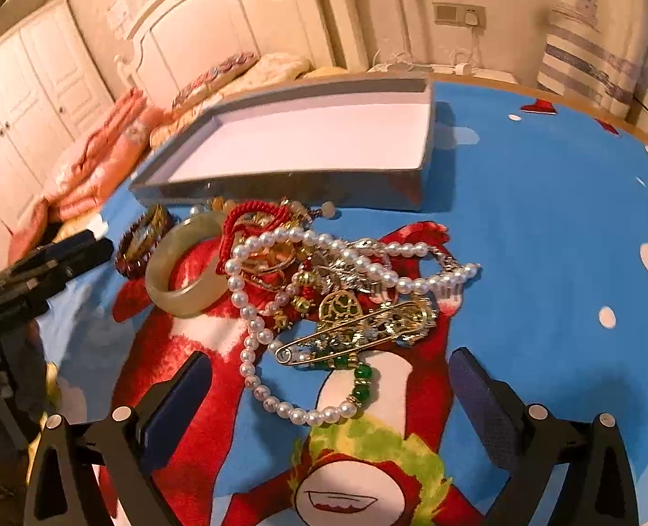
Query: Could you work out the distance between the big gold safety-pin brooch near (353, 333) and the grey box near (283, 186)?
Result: 10.9 centimeters
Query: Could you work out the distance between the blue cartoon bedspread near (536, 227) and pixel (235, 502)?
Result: 22.2 centimeters
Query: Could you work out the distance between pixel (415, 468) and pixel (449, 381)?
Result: 4.0 centimeters
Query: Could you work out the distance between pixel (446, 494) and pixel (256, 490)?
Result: 8.2 centimeters
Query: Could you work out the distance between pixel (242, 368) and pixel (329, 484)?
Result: 6.8 centimeters
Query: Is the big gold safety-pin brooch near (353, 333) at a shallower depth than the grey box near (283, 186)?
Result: Yes
